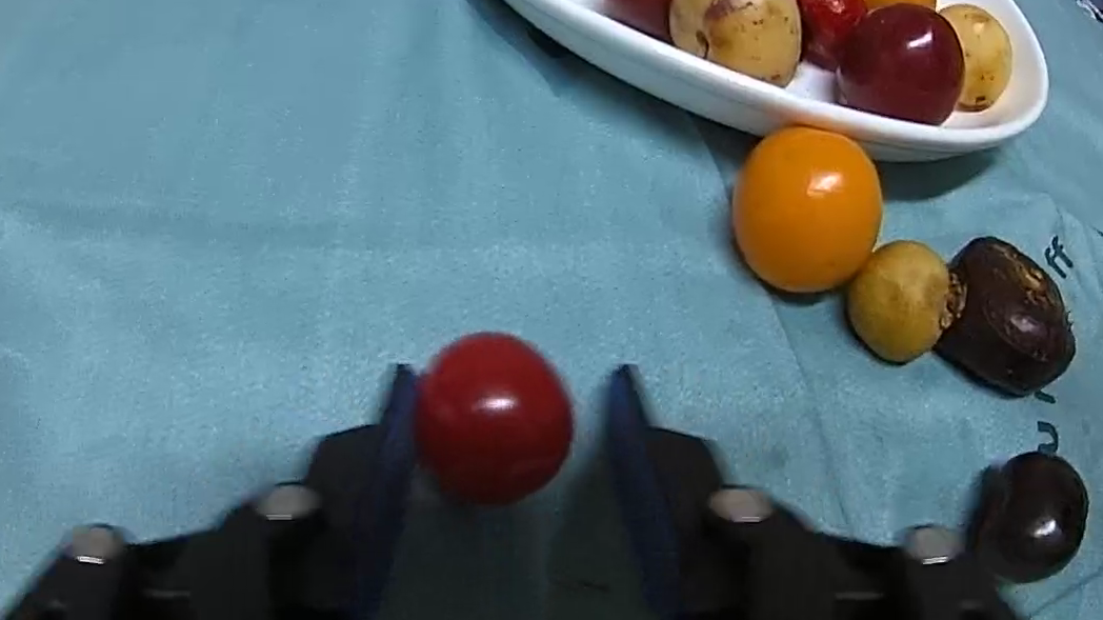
Query: From the camera's view, which of the two is not the rightmost: the small red fruit near (493, 430) or the brown fruit near (1004, 328)?
Result: the small red fruit
Query: Suppose a toss meant for the brown fruit near (1004, 328) hit the small red fruit near (493, 430) instead. Did it go wide to the left or right of the target, as seen by the camera?
Result: left
